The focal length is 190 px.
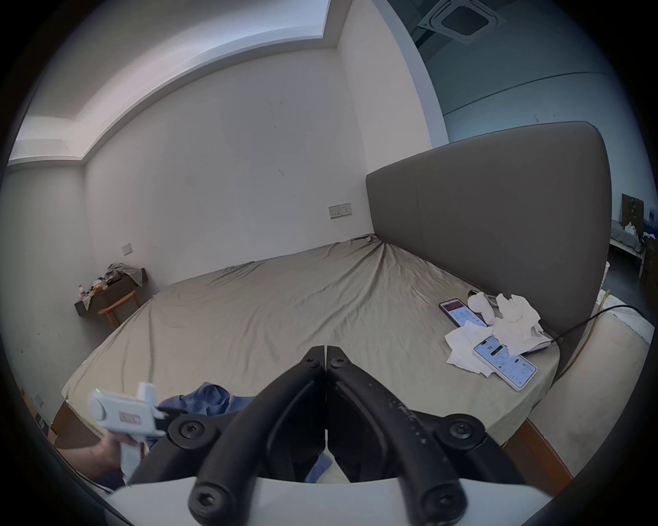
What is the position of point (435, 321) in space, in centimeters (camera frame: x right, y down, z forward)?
(30.1, 16.3, 48.6)

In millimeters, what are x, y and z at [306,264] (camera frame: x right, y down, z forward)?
(-141, 8, 1211)

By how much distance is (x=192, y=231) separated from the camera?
140.1cm

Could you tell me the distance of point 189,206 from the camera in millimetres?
1335

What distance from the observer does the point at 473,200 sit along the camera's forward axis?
484mm

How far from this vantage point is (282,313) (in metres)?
0.71

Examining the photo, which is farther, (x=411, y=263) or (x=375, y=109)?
(x=375, y=109)

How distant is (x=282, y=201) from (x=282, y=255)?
437mm

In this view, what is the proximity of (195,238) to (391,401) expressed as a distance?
1829 mm

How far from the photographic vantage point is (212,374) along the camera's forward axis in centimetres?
42.9

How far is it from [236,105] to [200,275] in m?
1.52

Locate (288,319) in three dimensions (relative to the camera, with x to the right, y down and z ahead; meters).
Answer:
(-0.142, 0.196, 0.658)

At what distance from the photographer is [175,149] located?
115.6cm

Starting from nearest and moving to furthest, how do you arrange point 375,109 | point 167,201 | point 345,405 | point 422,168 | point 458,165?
point 345,405 < point 458,165 < point 422,168 < point 375,109 < point 167,201

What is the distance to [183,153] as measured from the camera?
3.887ft

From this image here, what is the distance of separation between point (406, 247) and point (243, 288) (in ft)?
3.12

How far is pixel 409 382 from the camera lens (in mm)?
332

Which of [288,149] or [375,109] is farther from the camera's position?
[288,149]

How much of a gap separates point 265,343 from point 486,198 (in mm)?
801

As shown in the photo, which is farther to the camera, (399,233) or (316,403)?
(399,233)

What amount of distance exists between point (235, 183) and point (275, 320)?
1227 millimetres

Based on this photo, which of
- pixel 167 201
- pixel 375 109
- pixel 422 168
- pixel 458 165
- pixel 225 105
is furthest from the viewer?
pixel 167 201

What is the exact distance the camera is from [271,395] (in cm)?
6.0
